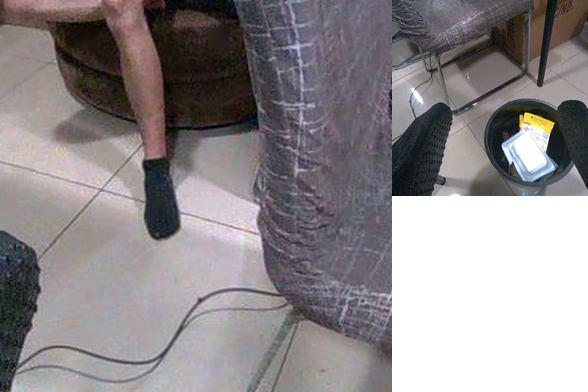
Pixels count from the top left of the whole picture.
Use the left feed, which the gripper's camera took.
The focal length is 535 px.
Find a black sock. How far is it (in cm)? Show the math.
Position in the image: (157, 195)
Edges: (160, 157), (163, 239)
Size in the image = √((163 − 160)² + (239 − 157)²) = 82 px
Physical size ≈ 19.9 cm
Distance from the camera = focal length × physical size ÷ size in the image = 535 × 19.9 ÷ 82 = 129.8 cm
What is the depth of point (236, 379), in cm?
94.8
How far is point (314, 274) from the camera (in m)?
0.559
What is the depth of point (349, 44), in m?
0.580
